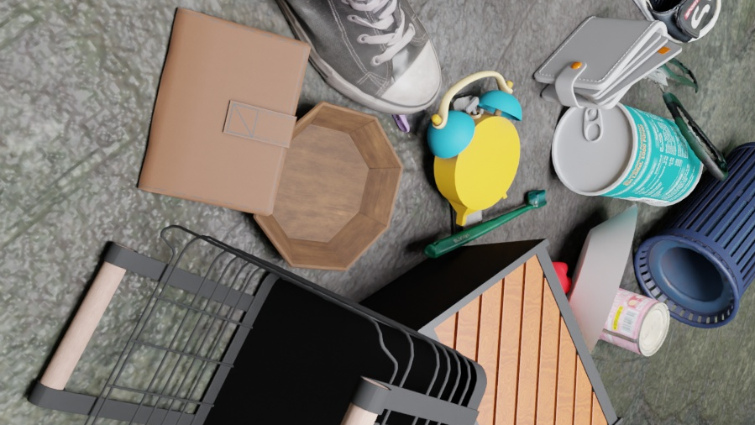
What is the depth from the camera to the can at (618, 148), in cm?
82.0
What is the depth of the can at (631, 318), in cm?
91.9
